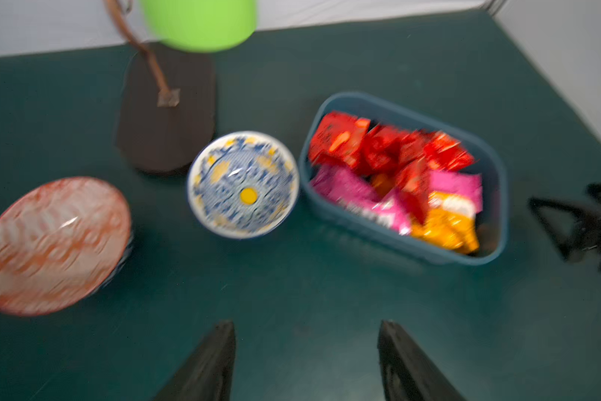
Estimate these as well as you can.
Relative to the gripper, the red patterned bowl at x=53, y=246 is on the left.
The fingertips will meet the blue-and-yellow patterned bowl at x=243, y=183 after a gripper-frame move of 8 cm to the left, 4 cm down and 22 cm forward.
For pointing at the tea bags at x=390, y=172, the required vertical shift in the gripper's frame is down.
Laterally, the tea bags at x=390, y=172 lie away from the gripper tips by 11 cm to the right.
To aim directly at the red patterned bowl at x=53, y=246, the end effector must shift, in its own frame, down.
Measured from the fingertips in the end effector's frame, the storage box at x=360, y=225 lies 6 cm to the right, 7 cm down and 18 cm forward.
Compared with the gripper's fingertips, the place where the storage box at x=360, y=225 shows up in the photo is higher.
